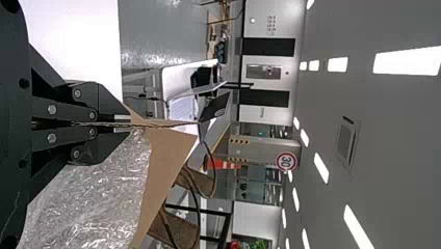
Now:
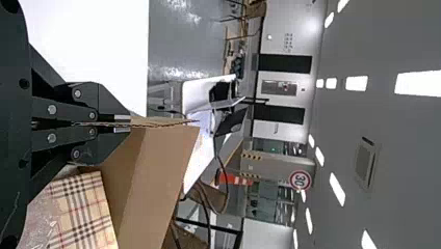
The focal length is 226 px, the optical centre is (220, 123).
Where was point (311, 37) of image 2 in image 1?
[294, 20]
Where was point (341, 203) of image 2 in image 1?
[325, 181]
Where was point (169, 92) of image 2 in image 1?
[150, 80]
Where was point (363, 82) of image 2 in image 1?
[344, 63]
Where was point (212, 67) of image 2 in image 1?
[195, 53]
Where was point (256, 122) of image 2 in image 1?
[242, 107]
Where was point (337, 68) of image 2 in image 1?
[320, 51]
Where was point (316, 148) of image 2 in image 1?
[301, 130]
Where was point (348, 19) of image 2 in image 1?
[329, 0]
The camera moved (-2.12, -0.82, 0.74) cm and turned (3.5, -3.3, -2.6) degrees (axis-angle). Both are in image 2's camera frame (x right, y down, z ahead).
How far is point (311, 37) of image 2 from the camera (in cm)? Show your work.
Match in image 1: (294, 20)
Lens distortion: small
Without the rotation = (294, 20) rotated by (-3.5, 3.3, 2.6) degrees = (311, 38)
Disparity in y = 38 - 37 = 1 px, too small to triangulate
Estimated depth ≈ 894.3 cm
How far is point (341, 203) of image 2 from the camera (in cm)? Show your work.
Match in image 1: (325, 181)
Lens distortion: small
Without the rotation = (325, 181) rotated by (-3.5, 3.3, 2.6) degrees = (340, 203)
Disparity in x = 340 - 341 = -1 px, too small to triangulate
Estimated depth ≈ 456.6 cm
